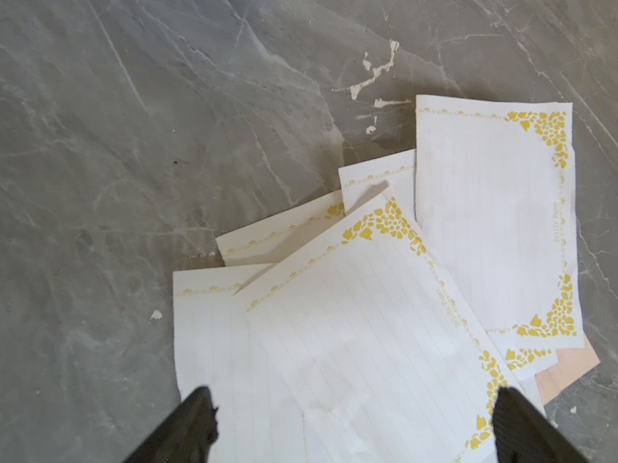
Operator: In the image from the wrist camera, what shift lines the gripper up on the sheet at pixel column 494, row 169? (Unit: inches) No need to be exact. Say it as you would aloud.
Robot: four inches right; zero inches up
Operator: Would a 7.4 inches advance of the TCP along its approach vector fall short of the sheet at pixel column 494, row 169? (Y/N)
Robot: N
